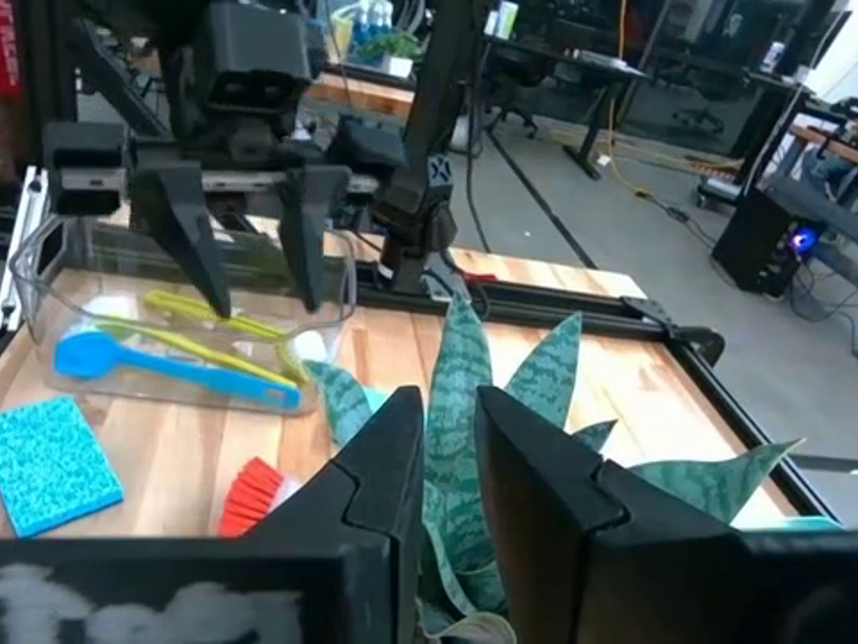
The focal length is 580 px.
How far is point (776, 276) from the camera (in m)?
3.252
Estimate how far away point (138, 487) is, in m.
0.410
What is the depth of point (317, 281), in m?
0.309
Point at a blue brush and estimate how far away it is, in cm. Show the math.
Pixel: (90, 351)
Edges: (55, 349), (271, 381)
Size in pixels = sqrt((271 - 55)**2 + (381 - 349)**2) = 218 px
Actual size ~ 16.3 cm
Depth = focal length * actual size / size in pixels = 580 * 16.3 / 218 = 43.4 cm
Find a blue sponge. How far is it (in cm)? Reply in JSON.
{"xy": [58, 482], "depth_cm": 38.1}
